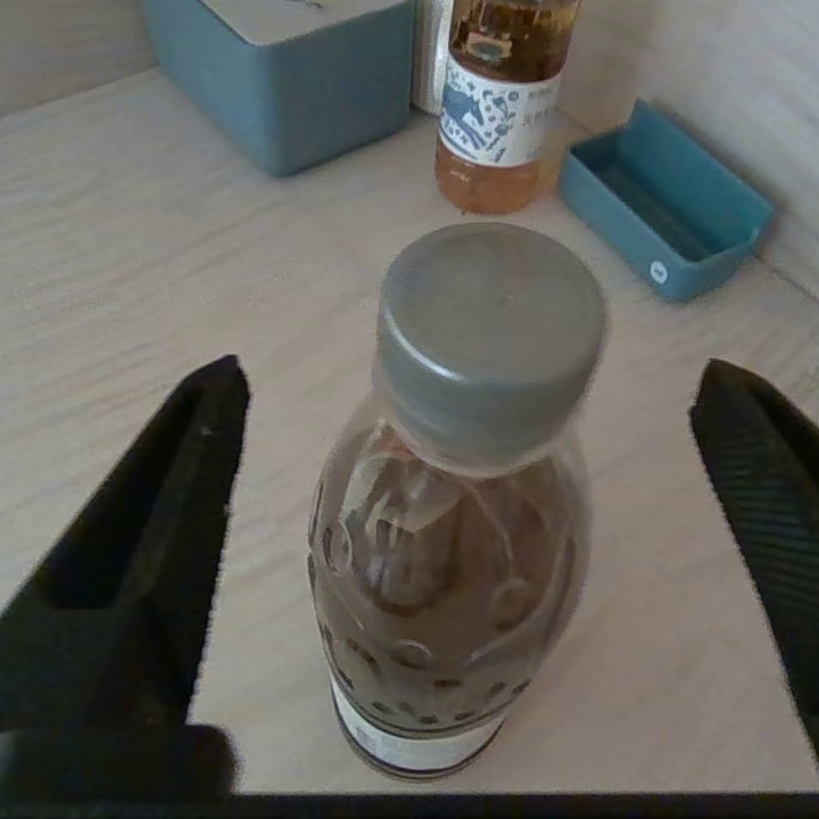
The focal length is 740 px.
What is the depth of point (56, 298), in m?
0.40
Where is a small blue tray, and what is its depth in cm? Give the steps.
Pixel: (664, 209)
Opposite edges: (615, 252), (708, 150)
Apparent span = √((708 - 615)² + (252 - 150)²) = 138 px
True span ≈ 7.6 cm
Distance from the camera = focal length · true span / apparent span = 740 · 7.6 / 138 = 40.8 cm
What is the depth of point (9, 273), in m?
0.41
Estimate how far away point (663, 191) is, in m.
0.44
